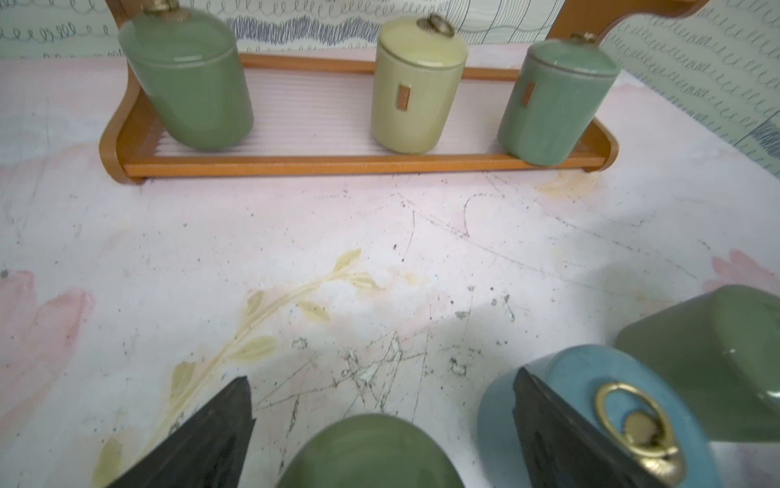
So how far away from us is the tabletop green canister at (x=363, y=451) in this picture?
About 9.8 cm
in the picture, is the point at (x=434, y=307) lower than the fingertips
No
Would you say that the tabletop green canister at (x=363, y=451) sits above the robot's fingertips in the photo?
No
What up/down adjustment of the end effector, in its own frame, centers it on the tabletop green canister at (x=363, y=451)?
2.0 cm down
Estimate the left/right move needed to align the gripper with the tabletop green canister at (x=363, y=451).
0.8 cm to the left
